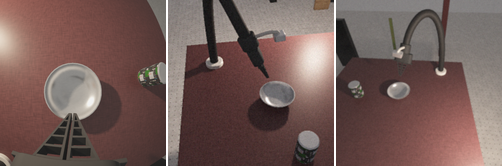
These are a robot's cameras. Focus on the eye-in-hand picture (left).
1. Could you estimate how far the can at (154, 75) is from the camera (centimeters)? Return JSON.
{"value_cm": 27.0}
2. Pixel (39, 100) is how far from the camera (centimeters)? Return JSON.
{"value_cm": 28.8}
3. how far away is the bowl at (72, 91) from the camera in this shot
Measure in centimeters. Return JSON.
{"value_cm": 30.6}
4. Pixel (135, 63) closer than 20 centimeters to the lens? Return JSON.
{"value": false}
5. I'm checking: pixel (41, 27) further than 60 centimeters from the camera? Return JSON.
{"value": false}
